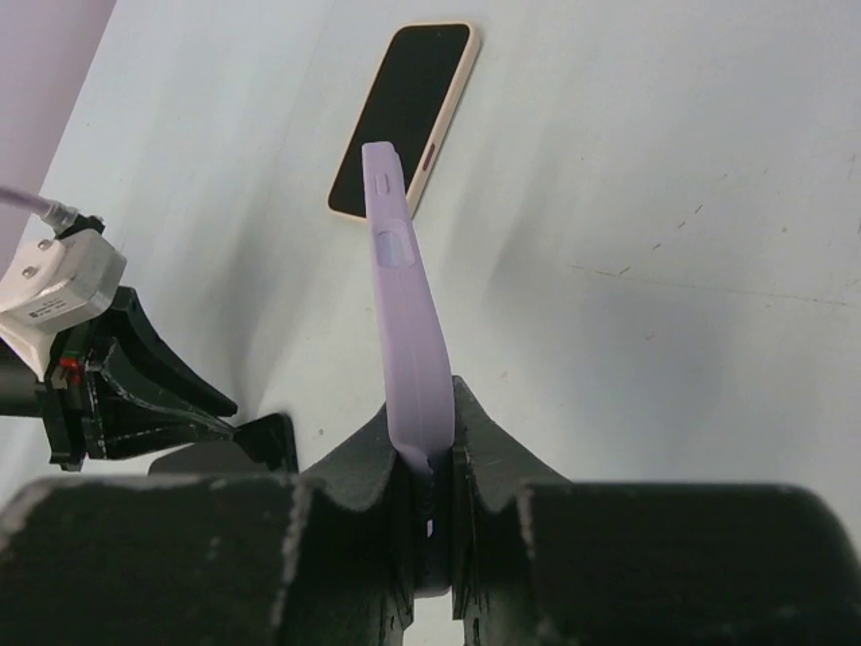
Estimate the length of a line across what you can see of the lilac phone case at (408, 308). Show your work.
Physical size ≈ 1.2 cm
Edges: (377, 311), (434, 306)
Apparent size = sqrt((434 - 377)^2 + (311 - 306)^2) = 57 px
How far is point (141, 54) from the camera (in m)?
0.613
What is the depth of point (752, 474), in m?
0.225
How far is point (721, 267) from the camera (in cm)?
24.9
